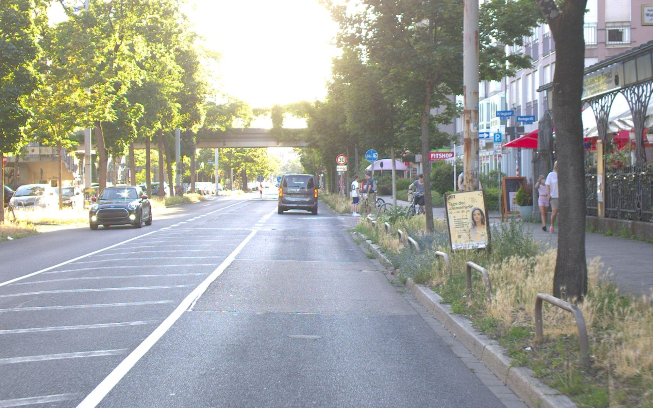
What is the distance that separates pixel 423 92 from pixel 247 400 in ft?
56.4

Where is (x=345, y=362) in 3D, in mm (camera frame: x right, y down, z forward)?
(181, 1395, 10036)

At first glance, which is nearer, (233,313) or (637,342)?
(637,342)

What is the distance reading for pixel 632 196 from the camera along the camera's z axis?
24287mm

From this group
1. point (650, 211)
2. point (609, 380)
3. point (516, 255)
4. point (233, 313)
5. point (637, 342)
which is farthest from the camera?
point (650, 211)

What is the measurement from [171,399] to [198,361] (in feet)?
5.67

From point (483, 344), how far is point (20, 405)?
14.7 feet

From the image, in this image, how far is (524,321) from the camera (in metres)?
11.0

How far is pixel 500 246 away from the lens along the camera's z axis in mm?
16261

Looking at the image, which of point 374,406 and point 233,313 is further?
point 233,313

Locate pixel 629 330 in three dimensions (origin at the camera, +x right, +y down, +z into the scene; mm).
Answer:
(2597, 1108, 9919)

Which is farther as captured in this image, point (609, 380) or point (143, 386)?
point (143, 386)

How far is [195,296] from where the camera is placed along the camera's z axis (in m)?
15.3

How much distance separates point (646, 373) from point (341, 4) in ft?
58.4

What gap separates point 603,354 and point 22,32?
30.0 metres

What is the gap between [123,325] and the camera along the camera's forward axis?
12300mm

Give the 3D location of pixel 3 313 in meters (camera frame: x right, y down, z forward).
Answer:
(-3.64, 1.28, 13.24)

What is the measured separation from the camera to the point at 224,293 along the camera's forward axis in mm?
16103

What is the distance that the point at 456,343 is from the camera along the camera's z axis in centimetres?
1147

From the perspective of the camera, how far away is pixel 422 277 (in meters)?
16.7

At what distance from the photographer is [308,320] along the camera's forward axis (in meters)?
13.3

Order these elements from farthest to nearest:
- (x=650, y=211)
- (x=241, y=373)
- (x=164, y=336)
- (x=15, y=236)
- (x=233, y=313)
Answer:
(x=15, y=236) > (x=650, y=211) > (x=233, y=313) > (x=164, y=336) > (x=241, y=373)

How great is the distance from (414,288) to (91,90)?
31.7 metres
